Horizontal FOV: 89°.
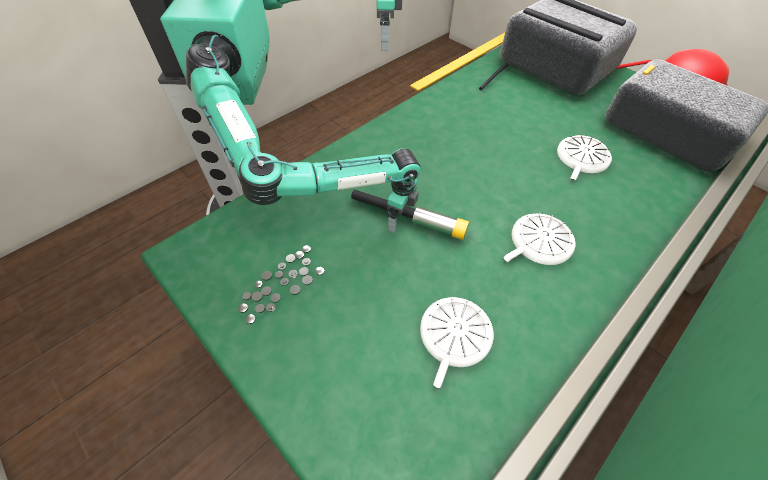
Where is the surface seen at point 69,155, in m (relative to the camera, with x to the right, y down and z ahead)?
(-1.580, -0.425, 1.966)

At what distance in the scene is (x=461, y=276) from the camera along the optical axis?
1.13 metres

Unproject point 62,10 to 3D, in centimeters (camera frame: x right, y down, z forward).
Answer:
(-133.7, -95.5, 162.8)

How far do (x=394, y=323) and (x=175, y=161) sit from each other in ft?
6.57

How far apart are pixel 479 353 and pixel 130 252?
6.288 feet

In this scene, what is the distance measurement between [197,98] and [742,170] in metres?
1.78

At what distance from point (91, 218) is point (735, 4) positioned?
3645 mm

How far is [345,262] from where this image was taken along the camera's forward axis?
1.16 meters

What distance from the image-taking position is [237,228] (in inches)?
48.27

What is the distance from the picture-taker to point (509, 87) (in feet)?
5.62

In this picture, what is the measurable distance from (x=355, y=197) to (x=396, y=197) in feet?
0.70

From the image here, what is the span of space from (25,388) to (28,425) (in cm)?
16.8

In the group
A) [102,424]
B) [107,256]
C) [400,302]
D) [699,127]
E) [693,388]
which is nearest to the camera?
[693,388]

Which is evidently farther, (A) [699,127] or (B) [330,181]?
(A) [699,127]

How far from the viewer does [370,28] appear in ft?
9.37

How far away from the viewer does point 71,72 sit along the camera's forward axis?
1.77 m

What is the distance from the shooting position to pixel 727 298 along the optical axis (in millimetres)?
939

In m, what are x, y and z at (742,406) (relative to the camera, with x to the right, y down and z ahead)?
(0.513, 0.238, 0.560)

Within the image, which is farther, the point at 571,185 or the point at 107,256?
the point at 107,256

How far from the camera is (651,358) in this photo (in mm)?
1758

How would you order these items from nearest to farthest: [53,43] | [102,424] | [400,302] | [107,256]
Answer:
[400,302] < [102,424] < [53,43] < [107,256]

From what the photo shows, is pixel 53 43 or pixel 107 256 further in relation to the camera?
pixel 107 256

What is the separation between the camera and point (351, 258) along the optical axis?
1166 mm
